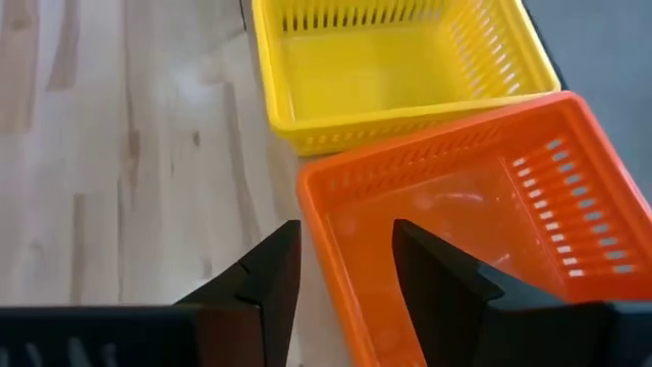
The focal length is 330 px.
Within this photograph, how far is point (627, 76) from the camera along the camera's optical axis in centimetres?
122.9

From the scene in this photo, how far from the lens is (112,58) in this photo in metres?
0.396

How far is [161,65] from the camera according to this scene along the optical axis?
0.398 metres

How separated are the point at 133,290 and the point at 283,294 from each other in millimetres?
303

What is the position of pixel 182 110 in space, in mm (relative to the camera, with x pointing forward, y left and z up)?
(382, 161, 83)

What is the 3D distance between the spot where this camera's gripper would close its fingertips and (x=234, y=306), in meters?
0.058

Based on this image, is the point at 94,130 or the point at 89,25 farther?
the point at 89,25

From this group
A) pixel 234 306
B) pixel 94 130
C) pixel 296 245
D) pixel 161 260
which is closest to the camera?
pixel 234 306

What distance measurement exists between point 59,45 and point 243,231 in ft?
1.055

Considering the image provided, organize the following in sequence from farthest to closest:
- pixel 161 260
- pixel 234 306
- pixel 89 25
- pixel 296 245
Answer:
pixel 89 25 → pixel 161 260 → pixel 296 245 → pixel 234 306

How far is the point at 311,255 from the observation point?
0.341m

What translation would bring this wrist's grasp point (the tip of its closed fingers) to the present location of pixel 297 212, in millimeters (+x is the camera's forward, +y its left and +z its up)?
(245, 38, -13)

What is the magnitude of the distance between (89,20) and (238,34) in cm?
18.4

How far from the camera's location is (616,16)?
1.326m

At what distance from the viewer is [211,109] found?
0.385 meters

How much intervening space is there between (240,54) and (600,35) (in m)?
1.516

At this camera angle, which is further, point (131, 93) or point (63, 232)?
point (131, 93)

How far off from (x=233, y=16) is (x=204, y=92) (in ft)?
0.386

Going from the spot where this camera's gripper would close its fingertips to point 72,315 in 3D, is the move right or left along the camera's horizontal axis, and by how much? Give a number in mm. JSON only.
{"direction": "left", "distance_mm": 37}

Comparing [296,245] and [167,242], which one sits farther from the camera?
[167,242]

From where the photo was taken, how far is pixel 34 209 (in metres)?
0.333

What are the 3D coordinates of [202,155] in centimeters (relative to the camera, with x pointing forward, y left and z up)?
(36.6, 13.3, 3.0)

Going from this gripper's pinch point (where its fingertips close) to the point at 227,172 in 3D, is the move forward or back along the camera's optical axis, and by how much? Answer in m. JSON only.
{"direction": "forward", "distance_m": 0.253}

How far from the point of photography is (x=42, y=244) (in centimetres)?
32.3

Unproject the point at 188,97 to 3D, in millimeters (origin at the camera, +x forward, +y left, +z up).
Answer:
(388, 157, 100)

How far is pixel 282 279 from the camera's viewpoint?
0.250ft

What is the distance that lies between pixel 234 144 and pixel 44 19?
290mm
